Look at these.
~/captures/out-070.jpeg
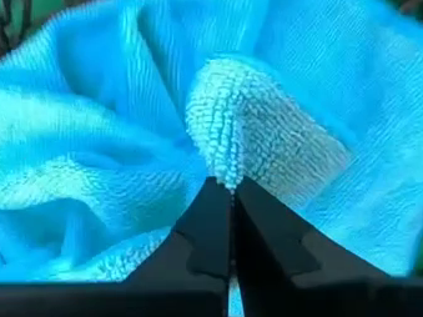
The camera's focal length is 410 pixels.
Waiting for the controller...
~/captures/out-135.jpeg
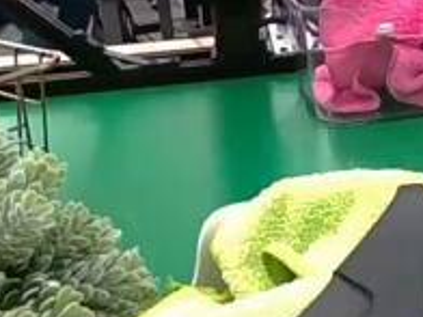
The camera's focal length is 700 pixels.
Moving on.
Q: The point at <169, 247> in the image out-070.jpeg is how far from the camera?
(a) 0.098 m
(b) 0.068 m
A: b
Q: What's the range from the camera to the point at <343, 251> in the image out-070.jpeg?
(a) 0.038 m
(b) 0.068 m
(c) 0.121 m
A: b
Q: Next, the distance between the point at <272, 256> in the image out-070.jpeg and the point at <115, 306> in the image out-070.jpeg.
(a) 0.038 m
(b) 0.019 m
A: a
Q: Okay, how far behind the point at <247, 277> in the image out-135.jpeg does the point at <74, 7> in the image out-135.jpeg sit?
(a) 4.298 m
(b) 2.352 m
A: b
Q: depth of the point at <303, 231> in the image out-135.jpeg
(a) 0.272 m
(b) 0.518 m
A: a
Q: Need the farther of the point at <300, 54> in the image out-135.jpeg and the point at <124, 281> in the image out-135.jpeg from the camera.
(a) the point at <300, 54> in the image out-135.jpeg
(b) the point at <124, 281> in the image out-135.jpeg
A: a
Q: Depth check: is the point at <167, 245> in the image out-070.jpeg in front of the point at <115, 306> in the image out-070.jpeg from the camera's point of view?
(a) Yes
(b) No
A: b
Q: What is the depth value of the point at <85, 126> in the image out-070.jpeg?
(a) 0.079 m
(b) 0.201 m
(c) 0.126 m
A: c
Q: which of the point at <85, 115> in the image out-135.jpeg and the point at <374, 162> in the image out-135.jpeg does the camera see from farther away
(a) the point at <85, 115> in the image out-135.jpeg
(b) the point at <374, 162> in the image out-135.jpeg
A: a
